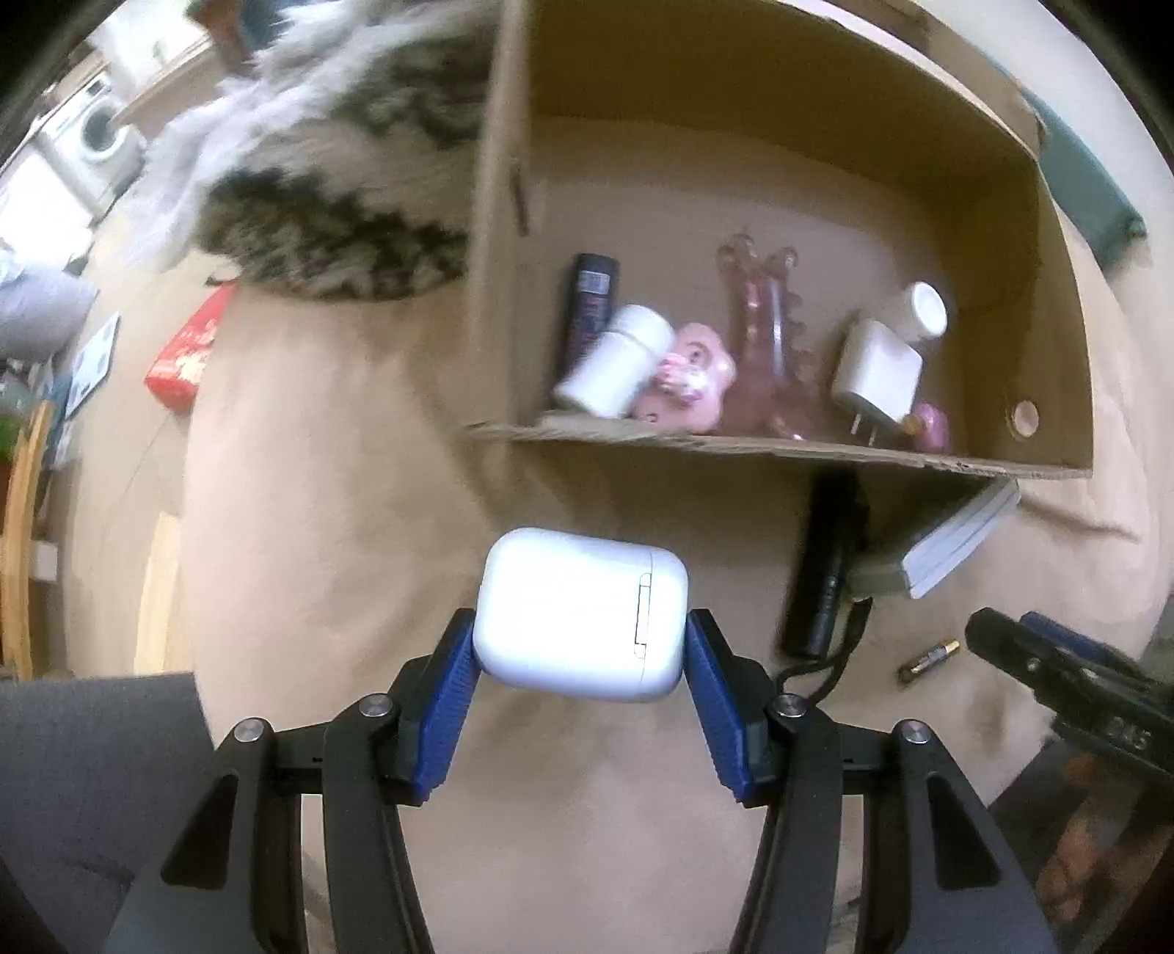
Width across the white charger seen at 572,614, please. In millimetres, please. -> 51 millimetres
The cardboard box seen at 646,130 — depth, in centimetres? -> 17.7 centimetres
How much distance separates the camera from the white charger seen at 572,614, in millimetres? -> 104 millimetres
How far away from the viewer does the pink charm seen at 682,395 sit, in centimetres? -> 17.3 centimetres
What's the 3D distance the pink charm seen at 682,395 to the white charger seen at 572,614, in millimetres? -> 106 millimetres
